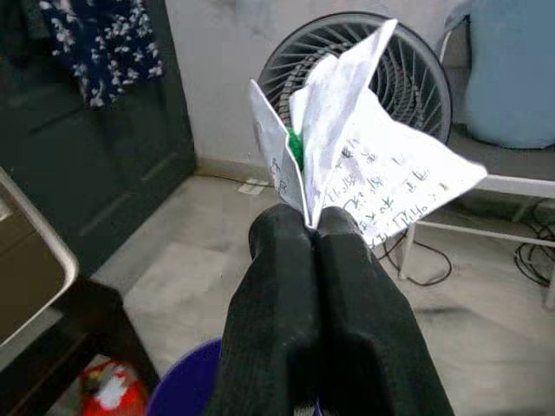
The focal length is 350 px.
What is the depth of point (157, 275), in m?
1.099
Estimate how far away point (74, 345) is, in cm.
48.7
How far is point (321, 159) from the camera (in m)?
0.096
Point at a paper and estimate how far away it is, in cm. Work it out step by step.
Pixel: (373, 166)
Edges: (314, 68), (408, 225)
Size in the image = sqrt((408 - 314)^2 + (225 - 68)^2) = 183 px
Real size: about 6.2 cm
Depth = focal length * real size / size in the image = 350 * 6.2 / 183 = 11.9 cm
